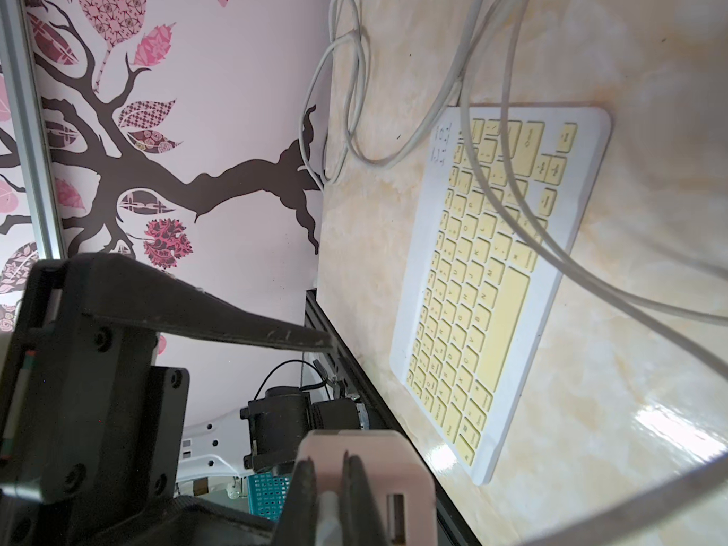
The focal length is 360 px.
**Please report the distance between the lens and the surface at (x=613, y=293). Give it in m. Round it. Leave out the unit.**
0.20

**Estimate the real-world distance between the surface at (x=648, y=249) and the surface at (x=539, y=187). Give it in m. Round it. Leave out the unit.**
0.07

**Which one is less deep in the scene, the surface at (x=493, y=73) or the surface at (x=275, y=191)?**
surface at (x=493, y=73)

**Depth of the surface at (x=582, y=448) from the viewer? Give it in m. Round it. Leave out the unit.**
0.21

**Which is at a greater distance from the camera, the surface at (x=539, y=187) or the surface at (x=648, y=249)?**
surface at (x=539, y=187)

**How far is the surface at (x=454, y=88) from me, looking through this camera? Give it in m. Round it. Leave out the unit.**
0.30

